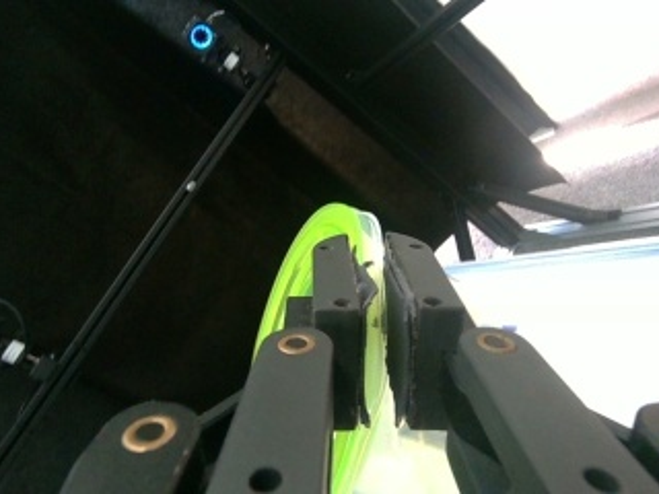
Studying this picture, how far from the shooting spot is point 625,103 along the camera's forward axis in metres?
1.530

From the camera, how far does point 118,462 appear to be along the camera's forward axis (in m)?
0.052

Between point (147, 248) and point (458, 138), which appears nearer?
point (147, 248)

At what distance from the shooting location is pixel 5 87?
39.51 inches

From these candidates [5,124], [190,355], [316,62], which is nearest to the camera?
[5,124]

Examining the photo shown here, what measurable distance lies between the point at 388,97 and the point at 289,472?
1597 millimetres

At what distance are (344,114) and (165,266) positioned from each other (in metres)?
0.760

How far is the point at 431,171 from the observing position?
5.170 ft

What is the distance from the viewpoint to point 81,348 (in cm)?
100.4

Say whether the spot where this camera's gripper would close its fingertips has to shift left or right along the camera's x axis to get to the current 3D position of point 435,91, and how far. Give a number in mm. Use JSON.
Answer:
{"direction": "right", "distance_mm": 342}

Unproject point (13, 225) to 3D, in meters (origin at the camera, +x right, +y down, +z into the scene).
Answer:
(-0.708, -0.049, 0.995)

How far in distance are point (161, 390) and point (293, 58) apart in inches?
40.23

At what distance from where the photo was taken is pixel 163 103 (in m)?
1.185

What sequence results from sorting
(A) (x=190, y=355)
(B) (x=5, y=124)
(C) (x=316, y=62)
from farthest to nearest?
(C) (x=316, y=62) → (A) (x=190, y=355) → (B) (x=5, y=124)

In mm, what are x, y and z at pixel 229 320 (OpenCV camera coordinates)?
(-276, 202, 1241)

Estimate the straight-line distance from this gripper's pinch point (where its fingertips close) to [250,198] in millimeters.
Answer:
1211

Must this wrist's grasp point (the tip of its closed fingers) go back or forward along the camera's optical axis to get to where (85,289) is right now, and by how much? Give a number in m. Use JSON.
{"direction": "forward", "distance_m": 0.941}

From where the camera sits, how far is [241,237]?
50.06 inches

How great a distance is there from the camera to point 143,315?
1132mm

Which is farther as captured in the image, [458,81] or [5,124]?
[458,81]

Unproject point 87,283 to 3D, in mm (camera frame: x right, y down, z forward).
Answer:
(-574, 85, 1056)

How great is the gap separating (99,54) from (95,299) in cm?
60.8

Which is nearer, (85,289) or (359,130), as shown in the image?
(85,289)

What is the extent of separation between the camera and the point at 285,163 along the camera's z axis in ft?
4.533

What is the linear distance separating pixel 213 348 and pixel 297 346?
1214 millimetres

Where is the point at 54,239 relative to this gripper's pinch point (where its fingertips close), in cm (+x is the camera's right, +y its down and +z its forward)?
(-64.7, -2.3, 92.0)

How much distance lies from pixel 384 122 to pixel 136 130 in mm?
774
